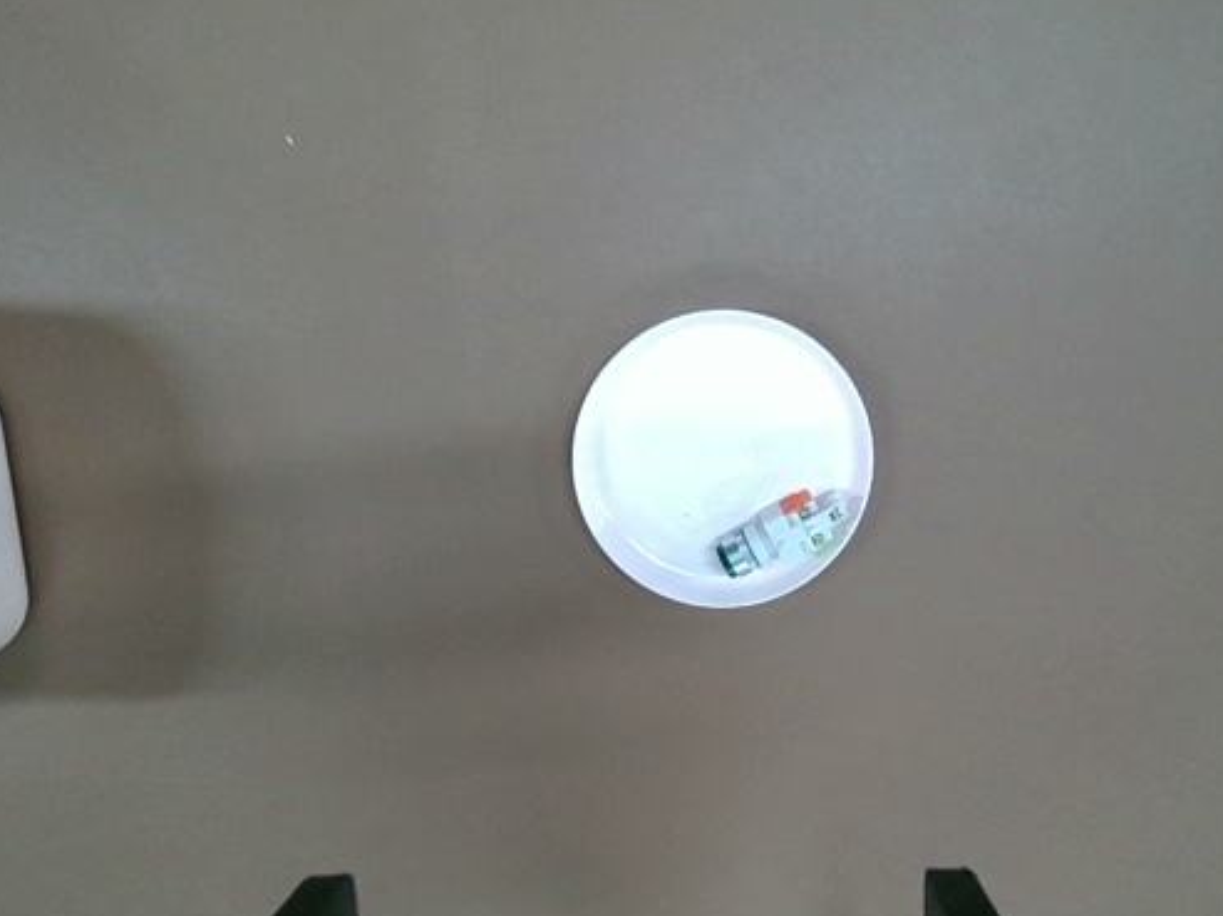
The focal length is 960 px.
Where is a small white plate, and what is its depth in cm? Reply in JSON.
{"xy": [725, 413], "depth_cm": 60.4}
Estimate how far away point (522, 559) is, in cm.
62.7
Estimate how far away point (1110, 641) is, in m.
0.65
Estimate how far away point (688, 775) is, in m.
0.67
